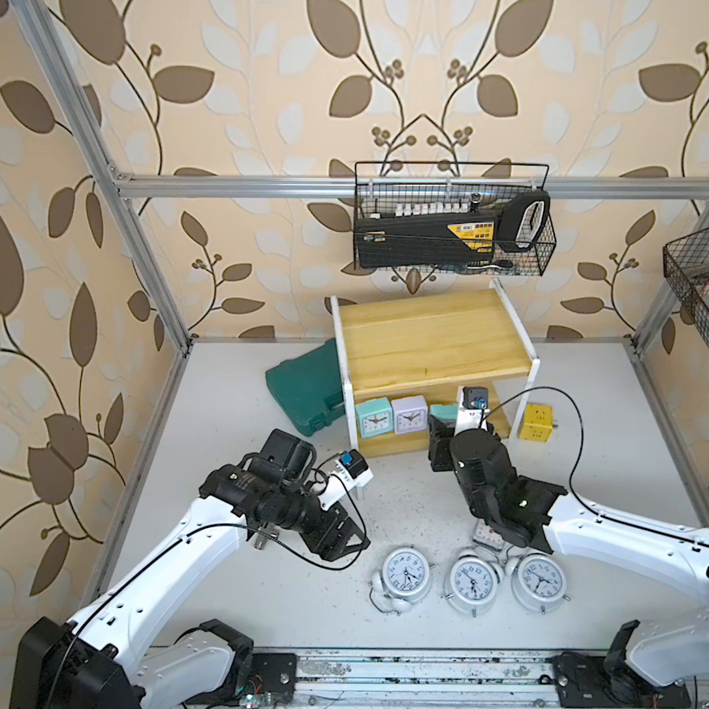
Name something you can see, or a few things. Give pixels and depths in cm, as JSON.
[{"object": "yellow power socket cube", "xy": [538, 424], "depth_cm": 100.2}, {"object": "metal rail base", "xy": [463, 698], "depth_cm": 74.4}]
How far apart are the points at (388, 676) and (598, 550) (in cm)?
43.2
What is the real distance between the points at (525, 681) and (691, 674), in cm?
27.6
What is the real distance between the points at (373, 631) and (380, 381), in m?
0.429
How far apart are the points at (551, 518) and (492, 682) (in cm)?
37.1
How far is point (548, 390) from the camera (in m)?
0.670
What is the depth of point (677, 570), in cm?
46.6
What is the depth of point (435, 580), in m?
0.857
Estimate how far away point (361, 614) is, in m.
0.826
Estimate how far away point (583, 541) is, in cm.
54.2
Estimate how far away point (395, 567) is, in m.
0.836
